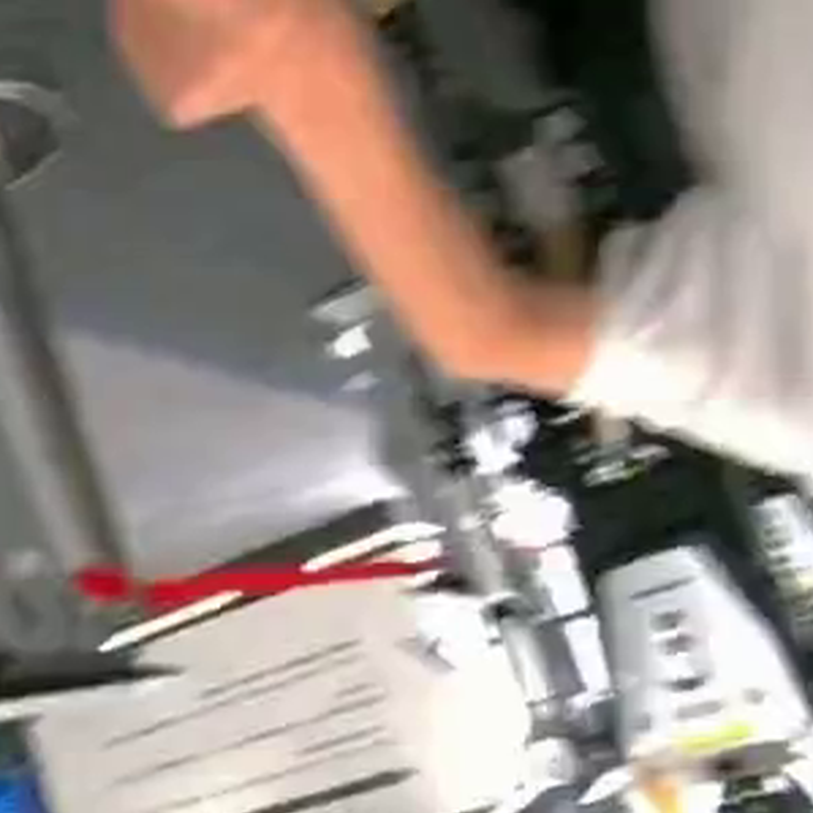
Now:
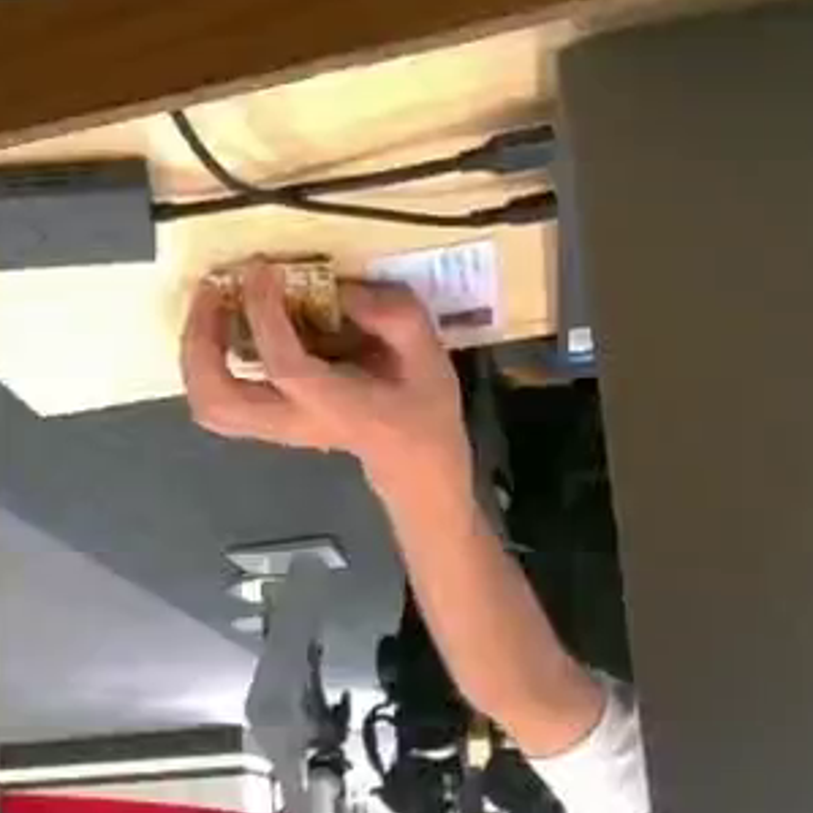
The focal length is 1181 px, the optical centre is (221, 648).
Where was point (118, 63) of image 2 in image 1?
out of view
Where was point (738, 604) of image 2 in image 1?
out of view
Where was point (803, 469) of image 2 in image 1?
out of view
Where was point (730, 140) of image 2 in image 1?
out of view
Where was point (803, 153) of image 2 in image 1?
out of view
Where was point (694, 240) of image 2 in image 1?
out of view
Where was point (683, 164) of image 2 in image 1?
out of view
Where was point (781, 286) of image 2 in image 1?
out of view
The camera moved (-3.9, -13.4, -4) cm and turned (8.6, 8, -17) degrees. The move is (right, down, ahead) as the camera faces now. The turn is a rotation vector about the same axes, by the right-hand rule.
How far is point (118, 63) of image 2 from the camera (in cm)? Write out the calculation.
Match in image 1: out of view, so can't triangulate
Depth ~ 17.9 cm
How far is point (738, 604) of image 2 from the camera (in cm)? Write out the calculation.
Match in image 1: out of view, so can't triangulate
Depth ~ 27.9 cm
